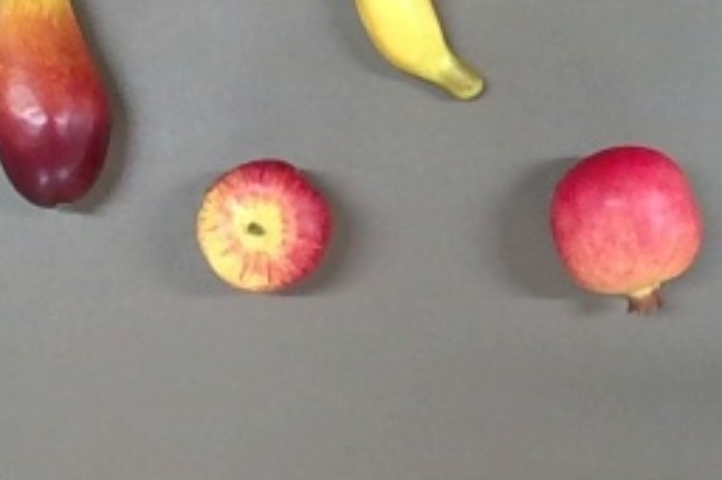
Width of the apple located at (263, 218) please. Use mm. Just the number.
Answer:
67
